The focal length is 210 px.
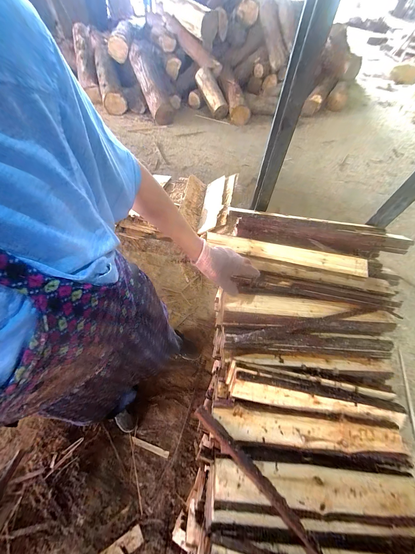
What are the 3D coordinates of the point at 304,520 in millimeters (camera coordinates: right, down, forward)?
(199, 500, 441)

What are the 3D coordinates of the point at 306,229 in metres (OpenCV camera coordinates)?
(0.314, -0.150, 0.679)

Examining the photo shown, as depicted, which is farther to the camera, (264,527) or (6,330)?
(264,527)

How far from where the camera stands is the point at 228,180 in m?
1.523

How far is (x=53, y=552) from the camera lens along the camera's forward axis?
33.46 inches

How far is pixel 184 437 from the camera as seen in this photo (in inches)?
42.21

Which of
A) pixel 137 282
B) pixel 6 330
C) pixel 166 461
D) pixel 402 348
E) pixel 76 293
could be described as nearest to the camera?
pixel 6 330

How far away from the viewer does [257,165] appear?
88.55 inches

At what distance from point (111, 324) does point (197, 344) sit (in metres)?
1.078

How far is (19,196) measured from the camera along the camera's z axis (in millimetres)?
151

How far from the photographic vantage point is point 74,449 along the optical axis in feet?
3.235

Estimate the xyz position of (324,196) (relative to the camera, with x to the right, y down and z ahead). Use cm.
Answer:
(115.2, -79.3, 211.3)

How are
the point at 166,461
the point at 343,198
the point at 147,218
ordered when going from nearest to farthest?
the point at 147,218
the point at 166,461
the point at 343,198

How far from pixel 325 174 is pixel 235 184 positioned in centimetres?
142.4

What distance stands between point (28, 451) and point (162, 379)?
64.8cm

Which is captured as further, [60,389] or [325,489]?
[325,489]

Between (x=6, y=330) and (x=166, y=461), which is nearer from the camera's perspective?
(x=6, y=330)

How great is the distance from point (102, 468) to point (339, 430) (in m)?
1.048

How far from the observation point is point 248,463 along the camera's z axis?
0.479 meters

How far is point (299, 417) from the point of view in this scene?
54.1 centimetres

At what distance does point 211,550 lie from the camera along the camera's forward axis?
404mm

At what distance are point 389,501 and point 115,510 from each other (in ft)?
3.443

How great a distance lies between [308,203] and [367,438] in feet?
6.907
